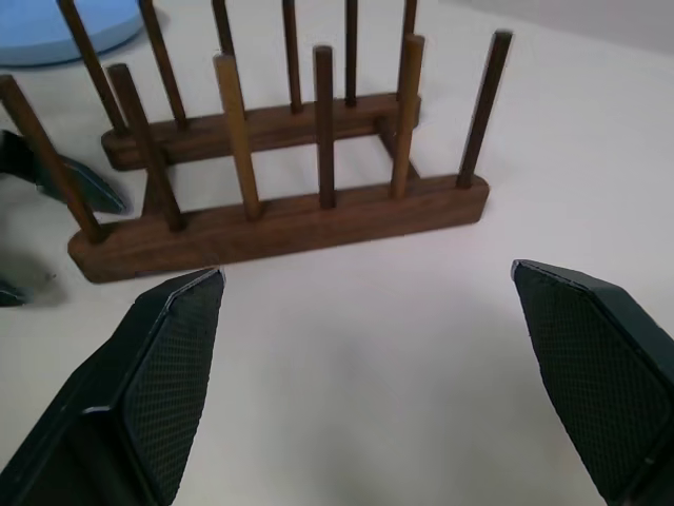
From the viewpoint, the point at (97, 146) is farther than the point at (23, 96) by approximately 0.14 metres.
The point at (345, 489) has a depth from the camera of 0.14 metres.
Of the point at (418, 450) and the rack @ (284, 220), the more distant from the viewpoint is the rack @ (284, 220).
